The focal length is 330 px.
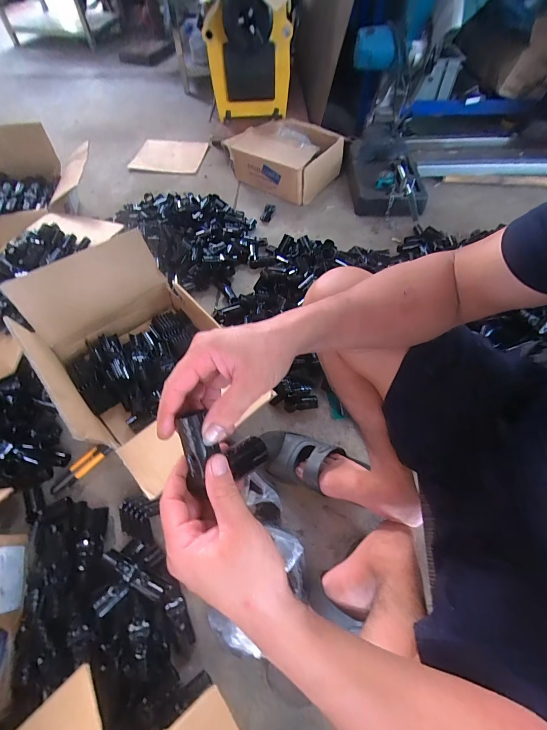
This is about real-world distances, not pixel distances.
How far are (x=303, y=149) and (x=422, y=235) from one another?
0.55 metres

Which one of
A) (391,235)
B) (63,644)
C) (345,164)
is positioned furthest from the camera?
(345,164)

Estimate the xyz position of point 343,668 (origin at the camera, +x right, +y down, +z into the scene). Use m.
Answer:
(0.050, 0.215, 0.231)

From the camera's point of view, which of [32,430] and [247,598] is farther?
[32,430]

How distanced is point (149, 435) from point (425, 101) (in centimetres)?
181.7

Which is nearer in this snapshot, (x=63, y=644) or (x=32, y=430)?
(x=63, y=644)

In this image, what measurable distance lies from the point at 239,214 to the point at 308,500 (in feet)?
3.21

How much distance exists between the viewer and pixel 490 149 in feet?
5.06

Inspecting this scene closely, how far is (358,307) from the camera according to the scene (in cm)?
34.5

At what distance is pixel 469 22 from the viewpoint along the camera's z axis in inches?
58.48

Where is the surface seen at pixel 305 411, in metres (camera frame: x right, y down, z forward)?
(0.077, 0.114, 0.794)

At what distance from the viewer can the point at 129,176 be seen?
153.1 centimetres

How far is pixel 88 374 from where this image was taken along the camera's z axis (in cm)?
74.0

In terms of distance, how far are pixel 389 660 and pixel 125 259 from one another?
845 millimetres

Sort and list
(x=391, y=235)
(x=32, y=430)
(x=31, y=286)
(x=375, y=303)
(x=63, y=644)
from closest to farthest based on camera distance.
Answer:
(x=375, y=303) < (x=63, y=644) < (x=31, y=286) < (x=32, y=430) < (x=391, y=235)

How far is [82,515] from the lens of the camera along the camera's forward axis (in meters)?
0.66

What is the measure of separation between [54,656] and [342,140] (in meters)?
1.69

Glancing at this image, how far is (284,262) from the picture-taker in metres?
0.95

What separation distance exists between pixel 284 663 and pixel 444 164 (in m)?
1.78

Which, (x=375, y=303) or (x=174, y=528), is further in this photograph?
(x=375, y=303)

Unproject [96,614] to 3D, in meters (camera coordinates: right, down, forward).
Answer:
(-0.311, 0.438, 0.572)

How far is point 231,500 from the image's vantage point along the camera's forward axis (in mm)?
268

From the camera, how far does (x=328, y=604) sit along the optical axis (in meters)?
0.56
